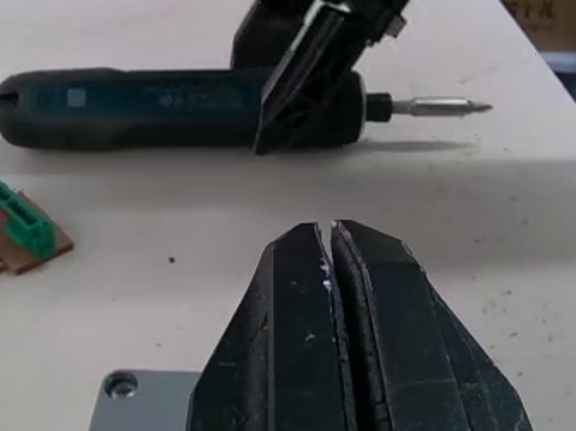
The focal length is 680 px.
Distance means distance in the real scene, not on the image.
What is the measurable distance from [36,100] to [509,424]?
29.2 cm

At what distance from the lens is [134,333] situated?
0.24 m

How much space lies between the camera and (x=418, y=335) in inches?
2.75

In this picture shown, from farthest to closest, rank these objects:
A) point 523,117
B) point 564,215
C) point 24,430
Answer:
1. point 523,117
2. point 564,215
3. point 24,430

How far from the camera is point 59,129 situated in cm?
31.1

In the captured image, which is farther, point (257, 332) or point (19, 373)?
point (19, 373)

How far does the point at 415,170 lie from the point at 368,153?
0.02 m

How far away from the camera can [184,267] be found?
0.27 meters

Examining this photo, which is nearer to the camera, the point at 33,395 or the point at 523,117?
the point at 33,395

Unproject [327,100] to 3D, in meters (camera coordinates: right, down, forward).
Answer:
(0.017, -0.052, 0.301)

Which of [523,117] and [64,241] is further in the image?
[523,117]

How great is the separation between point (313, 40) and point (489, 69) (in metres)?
0.18

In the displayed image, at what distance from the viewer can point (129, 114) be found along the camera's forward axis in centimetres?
31.4

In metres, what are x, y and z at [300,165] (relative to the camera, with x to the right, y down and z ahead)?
(0.005, -0.024, 0.321)

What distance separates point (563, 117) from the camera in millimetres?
373

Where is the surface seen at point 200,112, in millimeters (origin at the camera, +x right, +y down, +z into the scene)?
(-41, -49, 315)

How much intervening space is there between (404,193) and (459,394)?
248 mm

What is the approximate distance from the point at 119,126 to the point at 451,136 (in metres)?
0.17

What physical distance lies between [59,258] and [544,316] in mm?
187

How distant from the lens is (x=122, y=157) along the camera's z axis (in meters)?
0.32

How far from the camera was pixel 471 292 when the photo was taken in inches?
10.36

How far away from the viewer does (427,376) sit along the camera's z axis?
0.07 m

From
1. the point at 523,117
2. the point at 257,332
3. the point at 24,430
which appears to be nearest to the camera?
the point at 257,332
